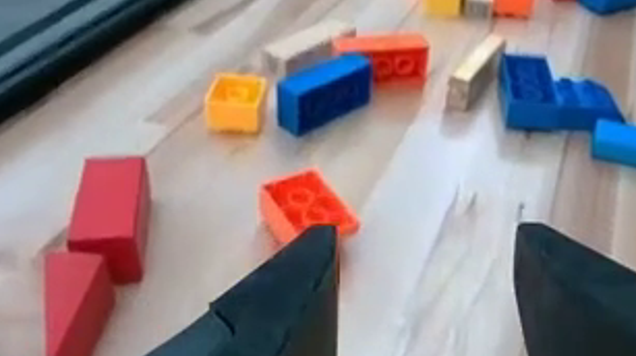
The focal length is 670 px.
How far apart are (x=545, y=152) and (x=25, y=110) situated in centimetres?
32.9

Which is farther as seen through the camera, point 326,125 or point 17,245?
point 326,125

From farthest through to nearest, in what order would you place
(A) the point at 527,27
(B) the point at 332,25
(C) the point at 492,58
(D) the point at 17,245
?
(A) the point at 527,27
(B) the point at 332,25
(C) the point at 492,58
(D) the point at 17,245

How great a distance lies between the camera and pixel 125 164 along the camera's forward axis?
0.347 metres

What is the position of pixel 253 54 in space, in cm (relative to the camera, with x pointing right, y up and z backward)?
(-4.7, 9.2, -49.7)

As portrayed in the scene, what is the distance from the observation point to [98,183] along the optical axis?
0.336 metres

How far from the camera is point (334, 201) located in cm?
34.0

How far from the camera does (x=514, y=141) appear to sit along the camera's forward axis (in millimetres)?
418

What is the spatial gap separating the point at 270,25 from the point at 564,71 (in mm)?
232

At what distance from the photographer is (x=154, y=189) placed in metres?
0.377

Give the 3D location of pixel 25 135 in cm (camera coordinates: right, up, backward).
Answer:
(-17.5, 2.6, -41.5)

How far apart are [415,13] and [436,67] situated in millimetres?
94

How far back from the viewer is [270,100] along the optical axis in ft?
1.469

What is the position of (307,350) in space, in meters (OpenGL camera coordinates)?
(-0.001, -0.020, -0.079)

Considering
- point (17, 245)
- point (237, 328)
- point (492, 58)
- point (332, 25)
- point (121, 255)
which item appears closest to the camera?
point (237, 328)

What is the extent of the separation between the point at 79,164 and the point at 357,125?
0.168 m

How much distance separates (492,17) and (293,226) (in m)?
0.328

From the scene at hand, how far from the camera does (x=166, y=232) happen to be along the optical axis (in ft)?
1.151

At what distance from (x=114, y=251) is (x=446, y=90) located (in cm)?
25.7

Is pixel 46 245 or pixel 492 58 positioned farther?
pixel 492 58

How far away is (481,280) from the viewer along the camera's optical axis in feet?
1.077

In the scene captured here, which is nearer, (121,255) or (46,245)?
(121,255)

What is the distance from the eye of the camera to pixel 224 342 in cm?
6.8
